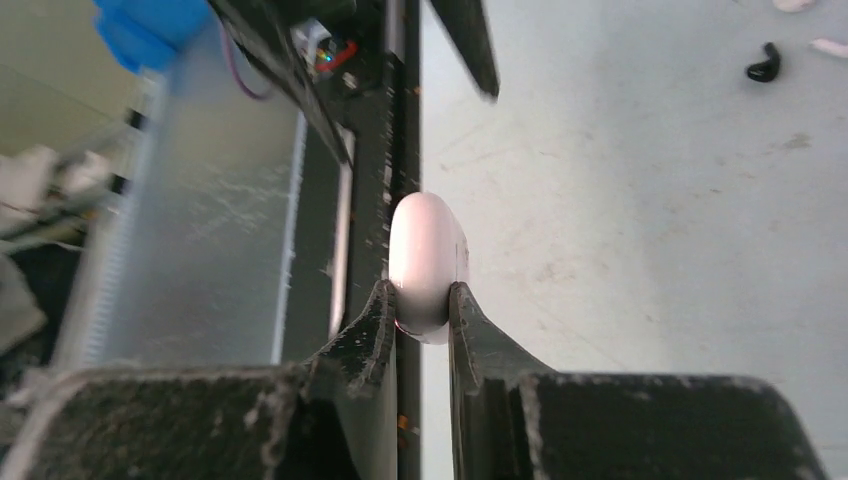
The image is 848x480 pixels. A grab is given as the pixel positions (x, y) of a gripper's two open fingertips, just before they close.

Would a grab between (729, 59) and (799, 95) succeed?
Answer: Yes

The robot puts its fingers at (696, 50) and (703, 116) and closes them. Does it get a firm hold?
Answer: No

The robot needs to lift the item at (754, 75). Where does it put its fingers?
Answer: [[718, 95], [815, 38]]

